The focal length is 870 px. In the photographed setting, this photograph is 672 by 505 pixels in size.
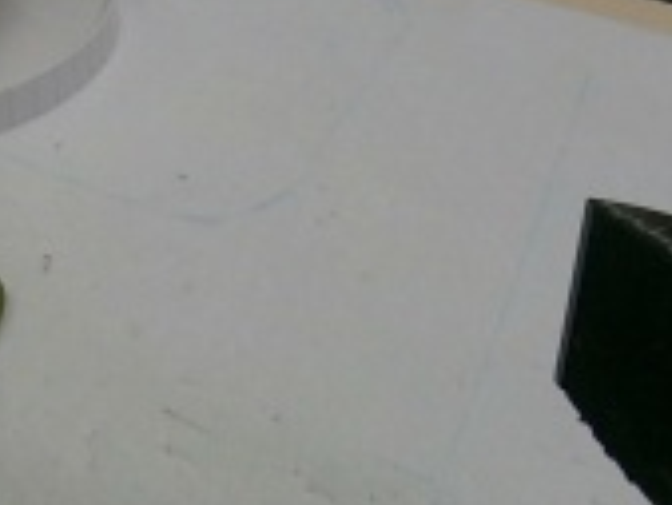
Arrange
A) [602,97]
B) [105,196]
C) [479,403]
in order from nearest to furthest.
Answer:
[479,403], [105,196], [602,97]

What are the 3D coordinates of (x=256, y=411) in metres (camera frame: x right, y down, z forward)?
(-0.020, 0.039, 0.209)

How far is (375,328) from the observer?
0.236 meters

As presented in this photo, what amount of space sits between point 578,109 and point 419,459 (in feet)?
0.560

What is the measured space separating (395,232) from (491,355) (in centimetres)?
5.1

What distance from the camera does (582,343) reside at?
118mm

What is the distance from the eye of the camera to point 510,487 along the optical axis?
0.673 ft

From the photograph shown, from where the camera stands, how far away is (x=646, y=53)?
36.7 centimetres

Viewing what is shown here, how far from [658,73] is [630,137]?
49mm

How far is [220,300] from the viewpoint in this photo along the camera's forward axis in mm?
234

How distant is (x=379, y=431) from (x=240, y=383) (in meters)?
0.036

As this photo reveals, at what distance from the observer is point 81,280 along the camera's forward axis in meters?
0.231

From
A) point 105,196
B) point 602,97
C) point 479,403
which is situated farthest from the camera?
point 602,97

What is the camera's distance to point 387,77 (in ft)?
1.079

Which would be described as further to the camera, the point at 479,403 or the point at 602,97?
the point at 602,97

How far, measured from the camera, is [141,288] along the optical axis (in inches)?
9.17

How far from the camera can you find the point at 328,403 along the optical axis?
0.214 m

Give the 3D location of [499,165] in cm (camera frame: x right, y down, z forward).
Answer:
(5.1, -2.8, 29.9)

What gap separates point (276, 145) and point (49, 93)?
7.9 cm

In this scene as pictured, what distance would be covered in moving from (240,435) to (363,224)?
87 mm

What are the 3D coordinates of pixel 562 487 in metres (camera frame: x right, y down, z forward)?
(0.051, 0.054, 0.208)

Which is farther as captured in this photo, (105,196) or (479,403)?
(105,196)
